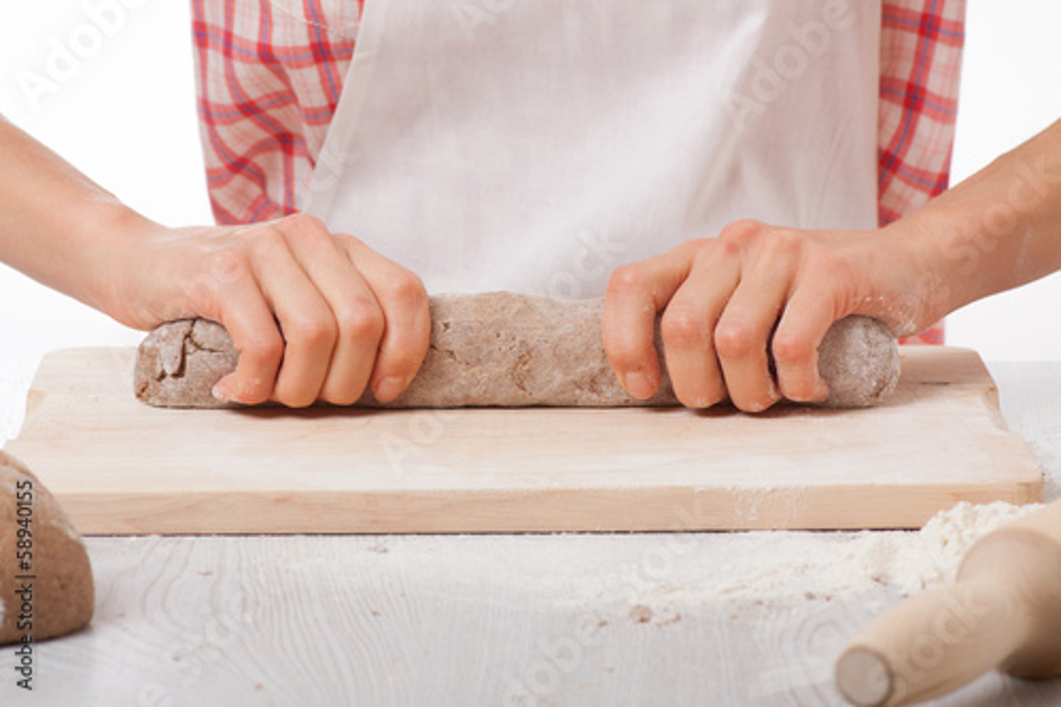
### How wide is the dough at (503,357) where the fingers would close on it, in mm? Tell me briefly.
Somewhere near 48 mm.

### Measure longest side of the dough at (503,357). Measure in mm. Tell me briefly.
close to 335 mm

